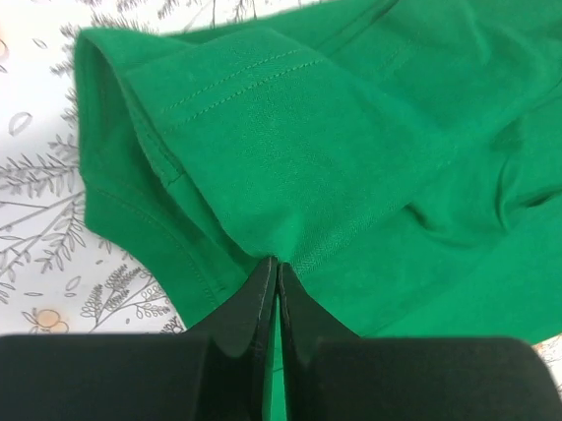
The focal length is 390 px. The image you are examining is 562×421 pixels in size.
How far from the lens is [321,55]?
0.168 m

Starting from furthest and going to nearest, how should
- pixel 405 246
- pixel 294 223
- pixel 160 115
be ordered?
pixel 405 246, pixel 294 223, pixel 160 115

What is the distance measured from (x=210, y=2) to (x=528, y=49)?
0.524ft

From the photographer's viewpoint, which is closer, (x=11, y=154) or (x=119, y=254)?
(x=11, y=154)

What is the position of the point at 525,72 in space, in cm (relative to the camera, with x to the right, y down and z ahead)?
(12.4, -7.0, 19.6)

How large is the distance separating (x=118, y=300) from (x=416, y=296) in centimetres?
16.5

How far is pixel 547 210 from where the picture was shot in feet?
0.791

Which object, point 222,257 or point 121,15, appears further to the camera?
point 222,257

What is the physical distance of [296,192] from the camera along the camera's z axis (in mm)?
166

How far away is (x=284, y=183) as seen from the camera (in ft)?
0.539

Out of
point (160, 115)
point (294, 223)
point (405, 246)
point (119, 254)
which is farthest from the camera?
point (405, 246)

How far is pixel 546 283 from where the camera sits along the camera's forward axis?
262 mm

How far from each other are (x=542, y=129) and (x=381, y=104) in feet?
0.414

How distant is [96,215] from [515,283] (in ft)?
0.841

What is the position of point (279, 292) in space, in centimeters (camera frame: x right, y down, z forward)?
(-0.1, 2.4, 11.1)

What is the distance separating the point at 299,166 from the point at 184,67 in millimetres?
60

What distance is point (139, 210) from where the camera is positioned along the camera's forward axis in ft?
0.575

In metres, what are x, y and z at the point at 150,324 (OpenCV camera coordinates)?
(-0.069, 0.060, 0.199)

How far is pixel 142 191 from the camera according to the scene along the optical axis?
17.4cm

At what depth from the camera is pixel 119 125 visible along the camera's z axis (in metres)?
0.165

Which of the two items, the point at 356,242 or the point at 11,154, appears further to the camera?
the point at 356,242

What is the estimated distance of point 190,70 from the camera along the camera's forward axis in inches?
5.90

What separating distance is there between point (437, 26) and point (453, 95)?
0.115ft
